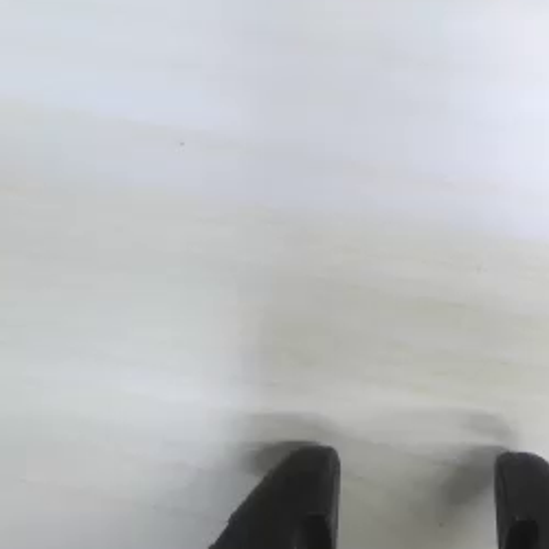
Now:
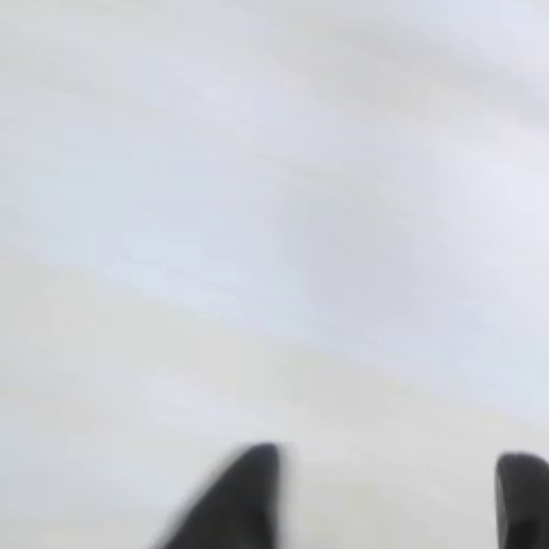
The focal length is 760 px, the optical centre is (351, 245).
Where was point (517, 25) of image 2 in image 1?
out of view
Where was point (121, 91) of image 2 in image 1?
out of view
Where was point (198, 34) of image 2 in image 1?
out of view
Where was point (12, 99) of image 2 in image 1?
out of view
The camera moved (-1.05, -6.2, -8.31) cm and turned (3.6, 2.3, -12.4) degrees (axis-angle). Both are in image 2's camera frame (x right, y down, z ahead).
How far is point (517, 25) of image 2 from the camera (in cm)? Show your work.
In image 1: out of view, so can't triangulate
Depth ≈ 20.1 cm
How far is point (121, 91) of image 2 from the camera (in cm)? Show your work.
In image 1: out of view, so can't triangulate
Depth ≈ 19.3 cm
